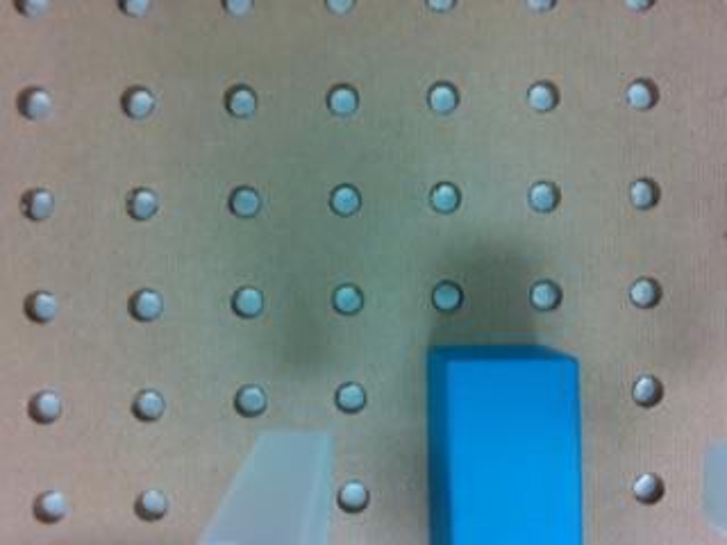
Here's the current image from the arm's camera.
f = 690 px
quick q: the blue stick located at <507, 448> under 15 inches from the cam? yes
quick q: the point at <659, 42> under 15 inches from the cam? yes
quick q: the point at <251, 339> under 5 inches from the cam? no
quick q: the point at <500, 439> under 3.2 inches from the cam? no
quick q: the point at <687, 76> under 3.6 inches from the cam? no
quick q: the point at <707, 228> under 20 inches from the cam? yes
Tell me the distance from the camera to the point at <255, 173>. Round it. Roughly 7 inches.
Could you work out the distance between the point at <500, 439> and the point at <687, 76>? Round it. They're about 4 inches apart.
